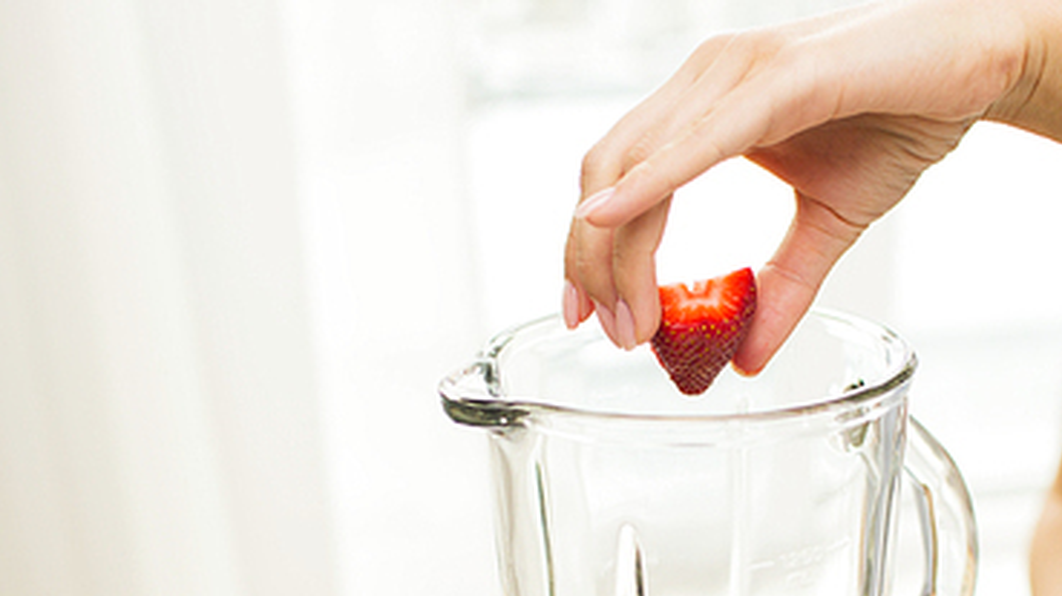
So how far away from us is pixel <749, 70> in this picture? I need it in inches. 21 in
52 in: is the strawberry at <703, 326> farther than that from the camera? No
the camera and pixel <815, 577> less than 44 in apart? Yes
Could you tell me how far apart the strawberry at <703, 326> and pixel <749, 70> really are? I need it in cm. 8 cm
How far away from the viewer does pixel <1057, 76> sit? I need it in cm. 57 cm
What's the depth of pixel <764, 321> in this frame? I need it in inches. 23 in
